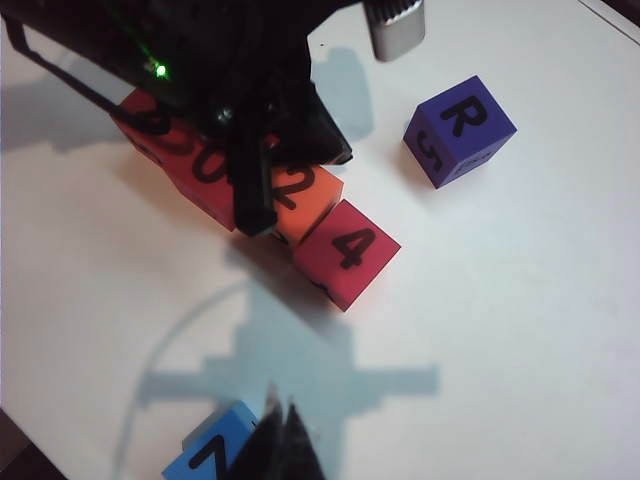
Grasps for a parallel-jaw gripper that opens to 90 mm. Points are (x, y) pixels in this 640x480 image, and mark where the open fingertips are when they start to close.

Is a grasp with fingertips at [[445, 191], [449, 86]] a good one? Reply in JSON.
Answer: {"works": true}

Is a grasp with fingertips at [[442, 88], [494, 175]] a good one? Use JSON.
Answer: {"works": true}

